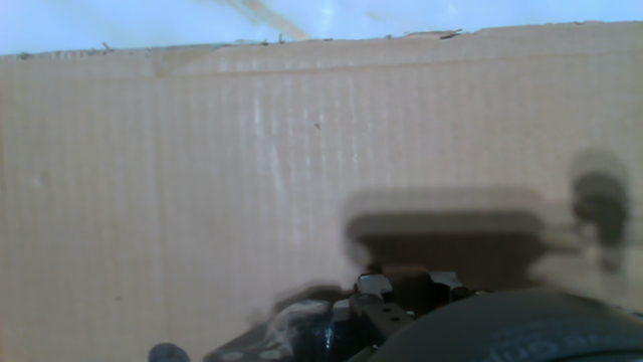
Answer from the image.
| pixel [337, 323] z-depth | 13.3 cm |
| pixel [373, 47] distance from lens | 22.5 cm |
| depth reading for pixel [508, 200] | 22.5 cm |
